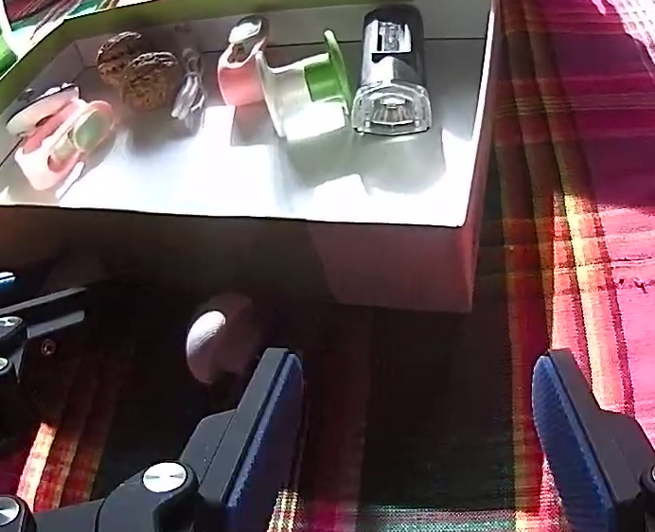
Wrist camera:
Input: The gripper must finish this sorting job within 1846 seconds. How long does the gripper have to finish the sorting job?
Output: It has 1846 seconds to finish.
Input: What's the z-distance of the pale ball at x=220, y=333 from the camera? In cm, please. Number only.
Output: 14.1
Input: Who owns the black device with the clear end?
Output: I can't tell from the photo.
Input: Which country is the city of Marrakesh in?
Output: Marrakesh is in Morocco.
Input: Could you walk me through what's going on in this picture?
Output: A gripper with blue-lined fingers is reaching over a plaid cloth, close to a shallow box with a pale interior. Inside the box are two brown, walnut-like objects, some pink pieces, a white and green spool-shaped item and a black device with a clear end. A pale rounded object sits on the cloth in the shadow of the box.
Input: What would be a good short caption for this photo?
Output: Gripper beside a sunlit box of trinkets
